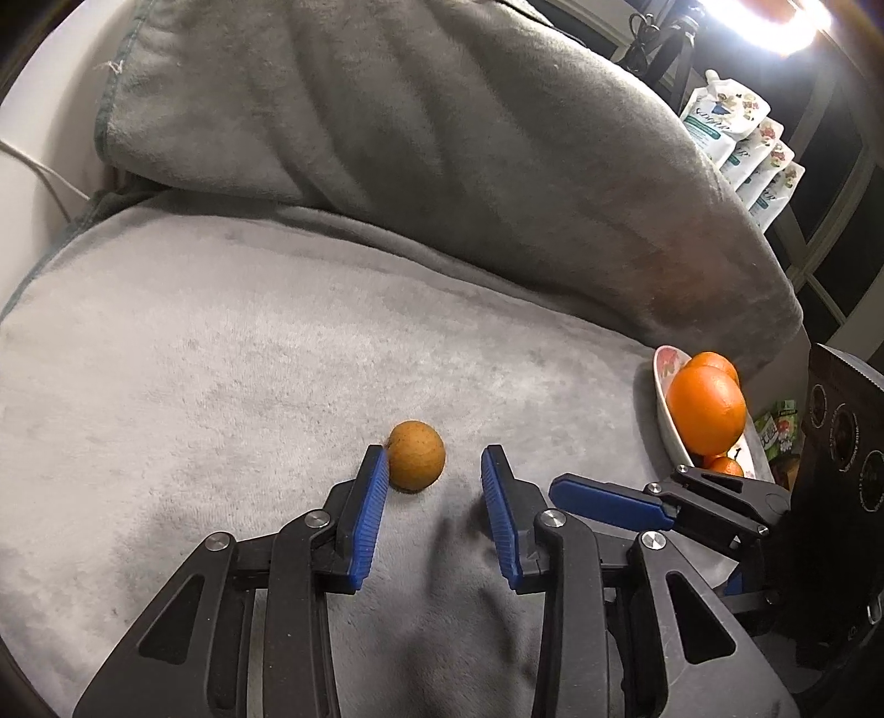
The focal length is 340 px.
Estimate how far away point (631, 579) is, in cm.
6.1
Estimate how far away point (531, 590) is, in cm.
6.6
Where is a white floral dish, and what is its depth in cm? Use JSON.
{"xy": [664, 420], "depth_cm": 19.9}
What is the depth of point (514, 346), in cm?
21.5
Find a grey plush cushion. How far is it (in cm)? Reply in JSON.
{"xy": [221, 354], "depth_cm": 13.1}
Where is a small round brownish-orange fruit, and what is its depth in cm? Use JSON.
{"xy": [416, 456], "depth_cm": 12.2}
